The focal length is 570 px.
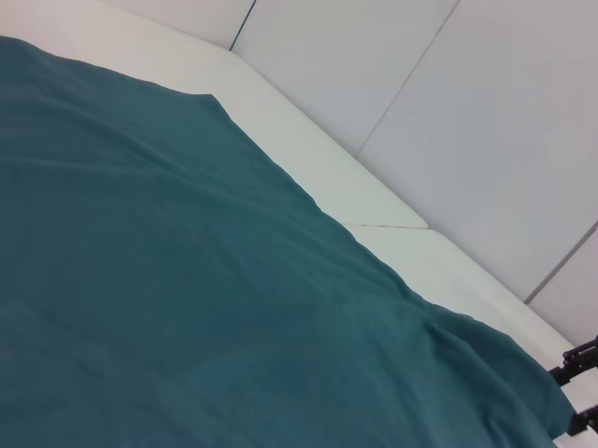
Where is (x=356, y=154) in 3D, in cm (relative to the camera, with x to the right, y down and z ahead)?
(11.4, -13.1, 102.0)

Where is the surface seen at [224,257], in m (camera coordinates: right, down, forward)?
(-0.057, 0.025, 0.473)

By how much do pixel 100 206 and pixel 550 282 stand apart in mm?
641

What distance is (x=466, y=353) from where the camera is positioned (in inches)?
20.70

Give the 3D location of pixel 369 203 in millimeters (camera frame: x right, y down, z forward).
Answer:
(112, -34, 832)

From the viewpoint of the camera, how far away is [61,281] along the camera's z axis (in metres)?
0.343

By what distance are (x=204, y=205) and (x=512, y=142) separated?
51.9 centimetres

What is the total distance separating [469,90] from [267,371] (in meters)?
0.654

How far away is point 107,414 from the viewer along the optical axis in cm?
28.1

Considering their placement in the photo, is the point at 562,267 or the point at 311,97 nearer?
the point at 562,267

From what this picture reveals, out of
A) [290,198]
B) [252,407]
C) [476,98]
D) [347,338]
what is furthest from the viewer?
[476,98]

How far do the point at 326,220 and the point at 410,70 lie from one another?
15.70 inches

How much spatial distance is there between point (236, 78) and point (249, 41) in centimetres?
18.5

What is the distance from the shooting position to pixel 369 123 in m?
0.998

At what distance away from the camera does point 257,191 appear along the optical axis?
63.2cm

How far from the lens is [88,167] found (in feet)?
1.552

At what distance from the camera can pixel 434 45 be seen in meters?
0.912

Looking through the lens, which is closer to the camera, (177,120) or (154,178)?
(154,178)

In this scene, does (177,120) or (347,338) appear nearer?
(347,338)

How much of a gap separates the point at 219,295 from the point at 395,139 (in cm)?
62.4

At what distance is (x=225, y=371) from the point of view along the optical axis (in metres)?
0.356

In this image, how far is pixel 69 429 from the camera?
263 millimetres

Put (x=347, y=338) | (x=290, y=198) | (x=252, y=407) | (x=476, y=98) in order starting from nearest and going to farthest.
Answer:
1. (x=252, y=407)
2. (x=347, y=338)
3. (x=290, y=198)
4. (x=476, y=98)
